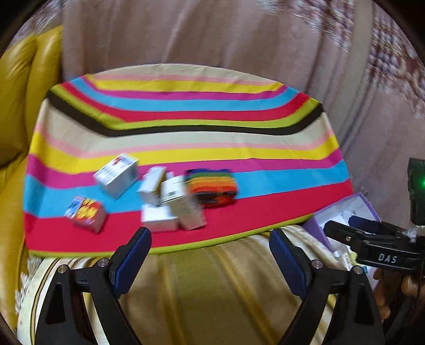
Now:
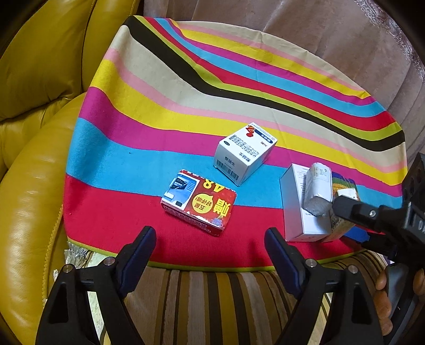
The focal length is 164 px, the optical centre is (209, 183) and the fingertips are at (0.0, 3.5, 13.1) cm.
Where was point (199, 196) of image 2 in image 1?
[80, 209]
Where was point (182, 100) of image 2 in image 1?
[90, 148]
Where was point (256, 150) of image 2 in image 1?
[116, 173]
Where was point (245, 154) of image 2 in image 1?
[108, 177]
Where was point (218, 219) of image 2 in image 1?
[88, 220]
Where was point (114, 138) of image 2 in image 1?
[47, 184]
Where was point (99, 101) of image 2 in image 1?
[35, 162]
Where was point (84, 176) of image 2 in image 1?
[33, 211]
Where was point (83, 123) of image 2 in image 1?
[28, 177]
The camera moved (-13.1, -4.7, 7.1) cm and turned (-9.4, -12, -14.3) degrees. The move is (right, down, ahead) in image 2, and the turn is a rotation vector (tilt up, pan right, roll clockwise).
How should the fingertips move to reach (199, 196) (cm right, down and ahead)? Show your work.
Match in image 1: (80, 209)
Lens distortion: too large to triangulate
Depth ≈ 13.9 cm
Right of the camera = (x - centre x) · depth / focal length = (199 - 209) · 13.9 / 164 = -0.8 cm
Down from the camera = (y - centre y) · depth / focal length = (196 - 183) · 13.9 / 164 = 1.1 cm
Offset = (right, down, depth) - fingertips = (-0.8, 1.1, 13.9) - (0.0, 3.5, 13.1) = (-0.8, -2.4, 0.8) cm
Between the fingers? no
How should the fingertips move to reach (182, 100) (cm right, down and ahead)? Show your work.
Match in image 1: (90, 148)
Lens distortion: too large to triangulate
Depth ≈ 25.7 cm
Right of the camera ≈ -4.8 cm
Down from the camera ≈ -14.4 cm
Offset = (right, down, depth) - fingertips = (-4.8, -14.4, 25.7) - (0.0, 3.5, 13.1) = (-4.8, -17.9, 12.6) cm
Between the fingers? no
